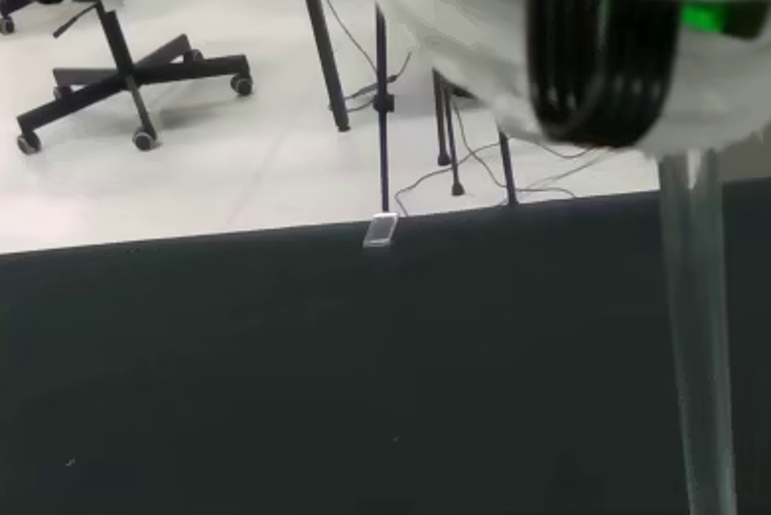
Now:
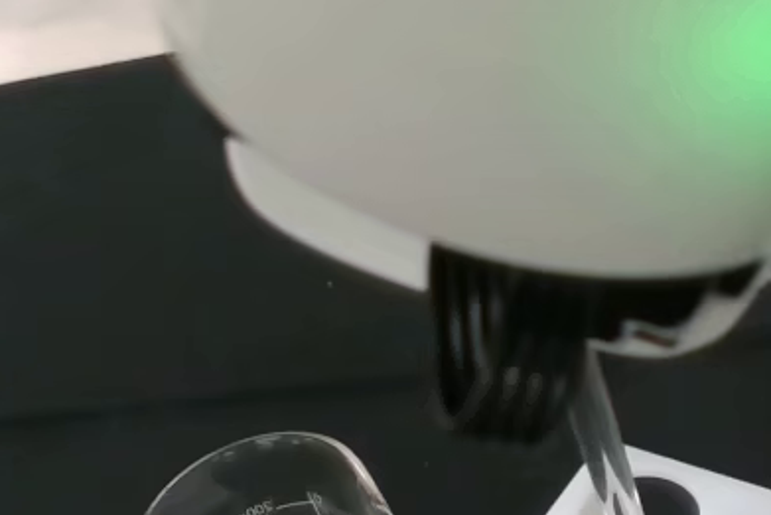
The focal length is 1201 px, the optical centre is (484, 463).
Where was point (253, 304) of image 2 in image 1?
[323, 452]
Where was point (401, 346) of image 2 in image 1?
[459, 499]
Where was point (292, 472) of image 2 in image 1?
out of view
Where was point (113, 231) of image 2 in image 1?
[197, 379]
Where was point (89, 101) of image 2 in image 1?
[181, 264]
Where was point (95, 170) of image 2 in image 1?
[183, 324]
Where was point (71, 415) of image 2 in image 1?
out of view
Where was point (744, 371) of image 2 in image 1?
out of view
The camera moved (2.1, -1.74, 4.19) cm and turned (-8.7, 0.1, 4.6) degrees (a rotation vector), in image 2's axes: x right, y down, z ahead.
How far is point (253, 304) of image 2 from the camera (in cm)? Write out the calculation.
In image 1: (323, 452)
Lens distortion: small
Without the rotation = (323, 452) rotated by (8.7, -0.1, -4.6) degrees = (311, 281)
Disparity in x = 311 - 253 = 58 px
Pixels from centre = 311 - 484 = -173 px
Depth = (focal length * move right - pixels from centre * move ahead) / disparity = (1201 * 2.1 - (-173) * 4.19) / 58 = (2522.1 - (-724.87)) / 58 = 3246.97 / 58 = 56.0 cm
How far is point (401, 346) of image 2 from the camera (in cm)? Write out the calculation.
In image 1: (459, 499)
Lens distortion: small
Without the rotation = (459, 499) rotated by (8.7, -0.1, -4.6) degrees = (452, 318)
Disparity in x = 452 - 401 = 51 px
Pixels from centre = 452 - 484 = -32 px
Depth = (focal length * move right - pixels from centre * move ahead) / disparity = (1201 * 2.1 - (-32) * 4.19) / 51 = (2522.1 - (-134.08)) / 51 = 2656.18 / 51 = 52.1 cm
